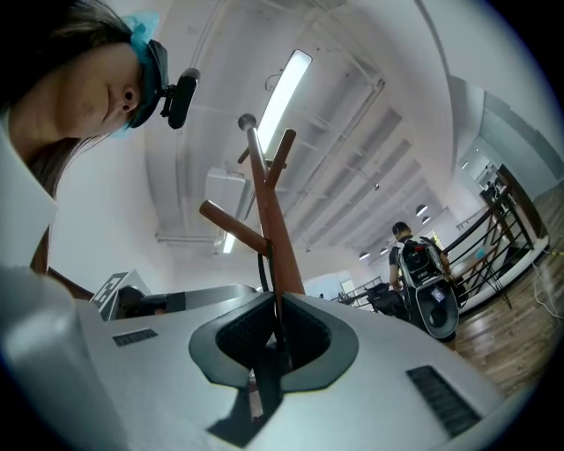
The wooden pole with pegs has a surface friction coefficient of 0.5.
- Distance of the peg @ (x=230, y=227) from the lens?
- ~0.13 m
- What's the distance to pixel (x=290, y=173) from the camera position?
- ~2.54 m
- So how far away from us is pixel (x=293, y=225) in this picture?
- ~4.11 m
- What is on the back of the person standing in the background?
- A dark backpack-like pack
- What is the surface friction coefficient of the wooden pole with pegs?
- 0.5
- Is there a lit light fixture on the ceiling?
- Yes, a long bright light is on overhead.
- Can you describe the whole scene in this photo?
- A fisheye view looks up at a reddish-brown wooden pole with pegs sticking out, rising behind a pair of dark gripper jaws. A person wearing a device on their head leans in at the upper left, and another person stands in the background on the right. The room has white walls, a white beamed ceiling with long lights, and a wood-look floor.
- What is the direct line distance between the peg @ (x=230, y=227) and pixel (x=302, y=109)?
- ~2.27 m
